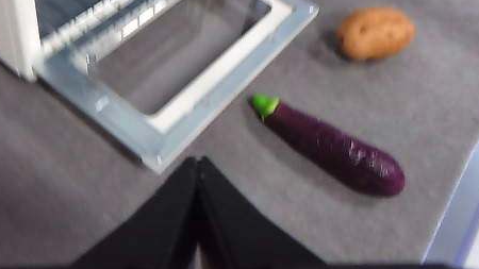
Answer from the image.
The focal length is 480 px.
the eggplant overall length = 15.7 cm.
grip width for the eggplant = 4.2 cm.
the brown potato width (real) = 6.2 cm.
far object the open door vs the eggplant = The open door.
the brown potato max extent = 9.1 cm.
